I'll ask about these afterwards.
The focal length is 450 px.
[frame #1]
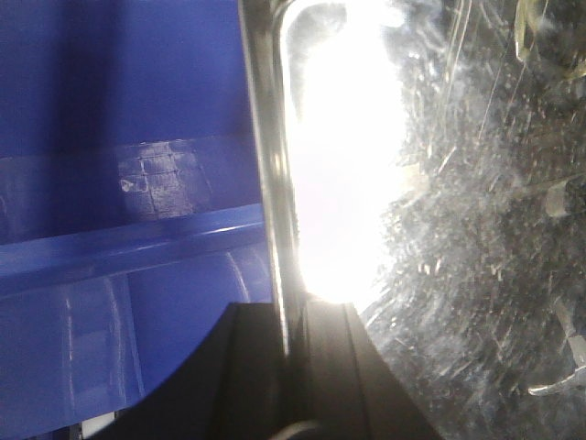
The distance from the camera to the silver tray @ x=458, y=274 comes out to 17.9 cm.
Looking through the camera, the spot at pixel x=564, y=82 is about 19.0 cm away.
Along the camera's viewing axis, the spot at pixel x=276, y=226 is 11.7 cm out.
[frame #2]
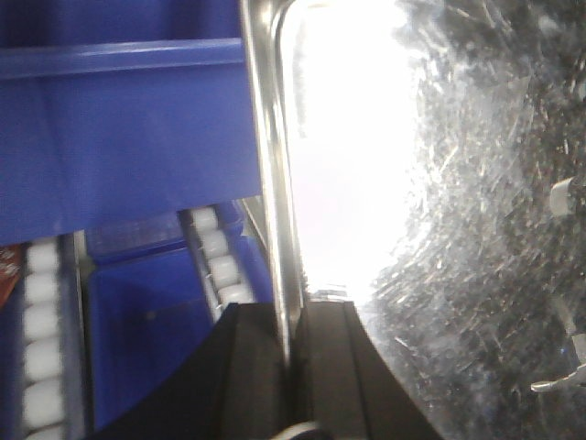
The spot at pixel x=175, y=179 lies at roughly 42.2 cm from the camera.
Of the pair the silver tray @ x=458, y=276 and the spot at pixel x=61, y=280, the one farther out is the spot at pixel x=61, y=280.
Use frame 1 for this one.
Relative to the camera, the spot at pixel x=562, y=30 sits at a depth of 18.5 cm.
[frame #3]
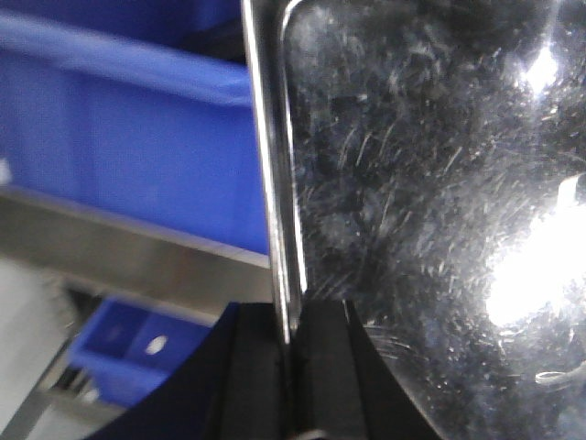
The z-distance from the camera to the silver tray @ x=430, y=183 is 12.7 cm.
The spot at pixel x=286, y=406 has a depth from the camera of 8.1 cm.
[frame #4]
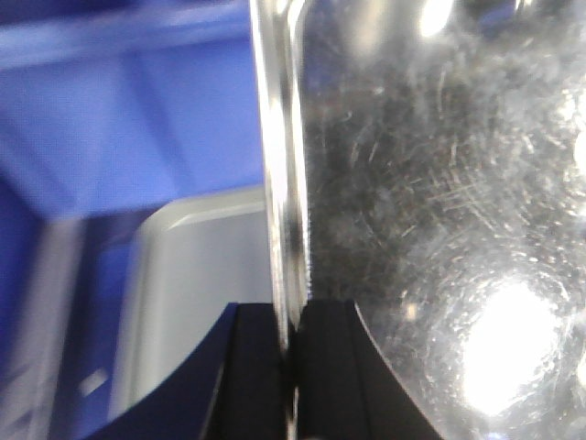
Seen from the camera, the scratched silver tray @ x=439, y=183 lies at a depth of 15.8 cm.
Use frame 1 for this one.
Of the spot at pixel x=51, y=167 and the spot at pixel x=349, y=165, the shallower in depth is the spot at pixel x=349, y=165.
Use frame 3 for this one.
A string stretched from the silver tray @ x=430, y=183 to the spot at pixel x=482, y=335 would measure 4.8 cm.
